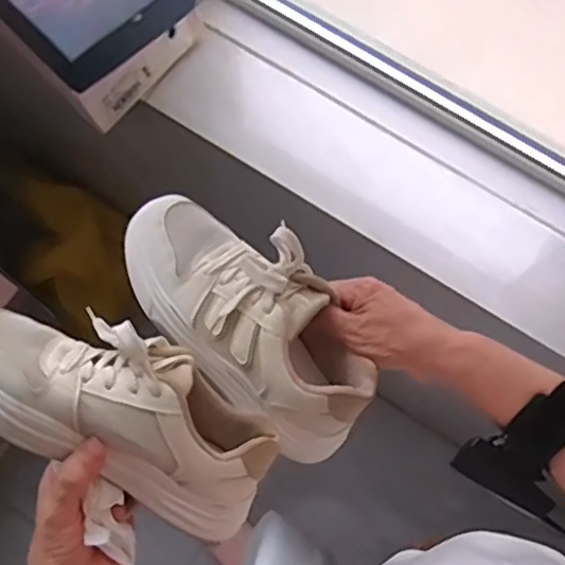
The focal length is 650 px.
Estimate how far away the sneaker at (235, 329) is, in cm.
51.6
